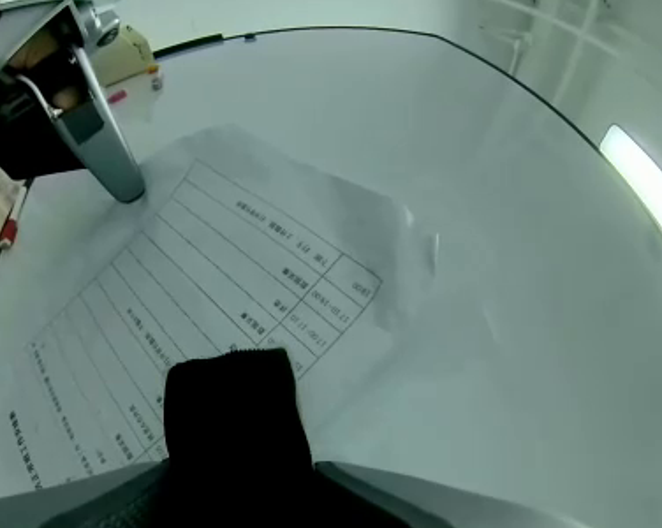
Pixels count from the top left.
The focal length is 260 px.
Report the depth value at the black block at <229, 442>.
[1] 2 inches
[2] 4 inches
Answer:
2
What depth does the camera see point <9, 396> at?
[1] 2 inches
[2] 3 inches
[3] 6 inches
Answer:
2
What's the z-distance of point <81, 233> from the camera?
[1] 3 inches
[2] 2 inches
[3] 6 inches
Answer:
3
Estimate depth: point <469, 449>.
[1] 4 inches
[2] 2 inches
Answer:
1
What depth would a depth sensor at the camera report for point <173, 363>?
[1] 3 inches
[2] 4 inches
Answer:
2
